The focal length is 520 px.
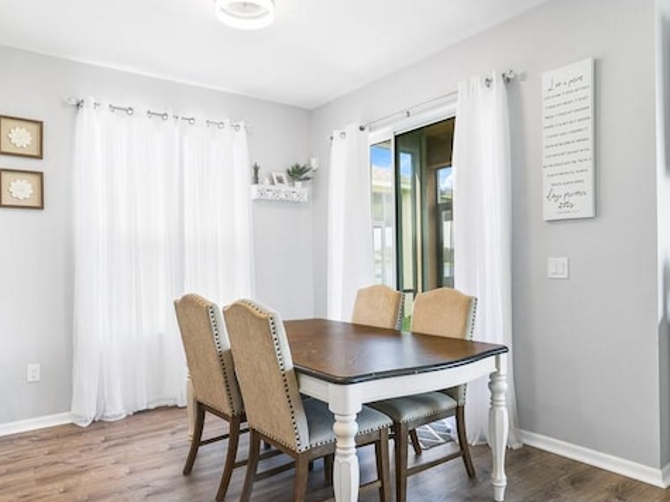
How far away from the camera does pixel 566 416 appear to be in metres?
2.89

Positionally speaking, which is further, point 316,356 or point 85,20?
point 85,20

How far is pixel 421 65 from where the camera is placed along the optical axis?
12.6 ft

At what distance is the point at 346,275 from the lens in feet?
14.3

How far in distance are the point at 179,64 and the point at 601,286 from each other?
3.22 metres

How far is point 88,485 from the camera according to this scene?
265 cm

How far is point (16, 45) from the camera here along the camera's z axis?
11.7 feet

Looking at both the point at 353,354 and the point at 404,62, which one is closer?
the point at 353,354

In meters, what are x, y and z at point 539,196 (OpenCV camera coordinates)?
(1.19, -0.32, 3.00)

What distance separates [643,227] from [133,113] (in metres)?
3.50

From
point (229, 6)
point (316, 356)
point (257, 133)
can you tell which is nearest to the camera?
point (316, 356)

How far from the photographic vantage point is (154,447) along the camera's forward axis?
318 centimetres

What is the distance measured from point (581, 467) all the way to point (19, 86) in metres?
4.23

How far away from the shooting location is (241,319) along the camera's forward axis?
2.10m

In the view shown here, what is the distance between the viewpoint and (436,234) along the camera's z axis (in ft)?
13.8

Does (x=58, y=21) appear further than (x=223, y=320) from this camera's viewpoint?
Yes

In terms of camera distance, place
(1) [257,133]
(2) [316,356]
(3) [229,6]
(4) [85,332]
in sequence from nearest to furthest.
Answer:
1. (2) [316,356]
2. (3) [229,6]
3. (4) [85,332]
4. (1) [257,133]

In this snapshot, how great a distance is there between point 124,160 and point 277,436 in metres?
2.67

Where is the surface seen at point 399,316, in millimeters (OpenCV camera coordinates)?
(396, 399, 3143)

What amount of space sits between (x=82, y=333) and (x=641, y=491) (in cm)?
349

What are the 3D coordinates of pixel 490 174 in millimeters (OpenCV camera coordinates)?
(960, -475, 3197)

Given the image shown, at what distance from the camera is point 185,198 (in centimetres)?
417

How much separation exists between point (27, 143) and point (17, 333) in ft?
4.26
